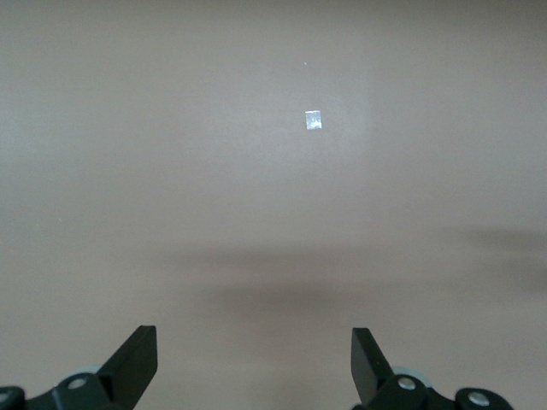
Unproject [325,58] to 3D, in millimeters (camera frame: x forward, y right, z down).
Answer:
(535, 80, -244)

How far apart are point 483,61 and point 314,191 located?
0.343m

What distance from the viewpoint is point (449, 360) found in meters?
0.579

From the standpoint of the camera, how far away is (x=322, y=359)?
23.06 inches

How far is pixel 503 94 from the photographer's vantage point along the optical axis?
533 millimetres

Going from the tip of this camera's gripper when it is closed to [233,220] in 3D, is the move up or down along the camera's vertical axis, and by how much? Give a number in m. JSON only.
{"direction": "up", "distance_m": 0.042}

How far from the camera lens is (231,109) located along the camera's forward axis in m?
0.548

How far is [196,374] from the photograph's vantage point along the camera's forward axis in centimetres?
59.6

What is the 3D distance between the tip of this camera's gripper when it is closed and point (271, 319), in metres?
0.438

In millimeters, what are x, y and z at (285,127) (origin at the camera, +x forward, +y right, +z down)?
(548, 16, -134)

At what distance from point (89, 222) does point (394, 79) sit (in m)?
0.570

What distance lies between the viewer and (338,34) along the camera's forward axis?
0.531 metres

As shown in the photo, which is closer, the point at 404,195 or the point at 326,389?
the point at 404,195

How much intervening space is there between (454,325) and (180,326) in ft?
1.577

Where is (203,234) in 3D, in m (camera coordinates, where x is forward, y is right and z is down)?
(0.570, -0.124, 0.044)

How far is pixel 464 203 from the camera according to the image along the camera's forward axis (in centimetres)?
55.2

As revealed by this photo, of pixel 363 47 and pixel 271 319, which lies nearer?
pixel 363 47

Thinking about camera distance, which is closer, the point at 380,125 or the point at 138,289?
the point at 380,125

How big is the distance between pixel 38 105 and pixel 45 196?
154mm

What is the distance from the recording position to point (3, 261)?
1.920ft

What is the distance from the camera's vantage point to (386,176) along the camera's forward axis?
55.2 cm

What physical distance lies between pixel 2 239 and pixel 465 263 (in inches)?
31.87

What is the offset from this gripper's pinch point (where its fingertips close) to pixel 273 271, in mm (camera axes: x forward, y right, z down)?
(408, 5, 46)

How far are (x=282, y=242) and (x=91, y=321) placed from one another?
375 millimetres

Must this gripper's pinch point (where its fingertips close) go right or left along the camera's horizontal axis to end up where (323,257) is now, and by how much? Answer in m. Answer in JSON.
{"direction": "right", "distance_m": 0.091}
